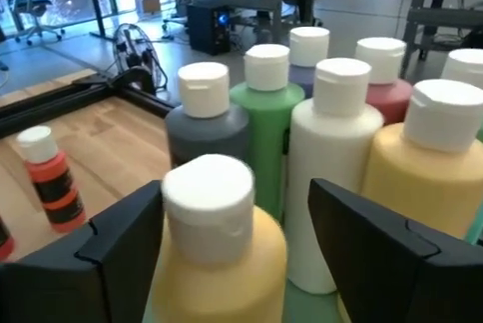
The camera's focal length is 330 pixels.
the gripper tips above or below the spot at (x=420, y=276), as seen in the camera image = above
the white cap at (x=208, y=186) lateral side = left
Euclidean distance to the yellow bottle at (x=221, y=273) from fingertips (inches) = 1.0
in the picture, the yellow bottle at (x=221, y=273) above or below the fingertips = below
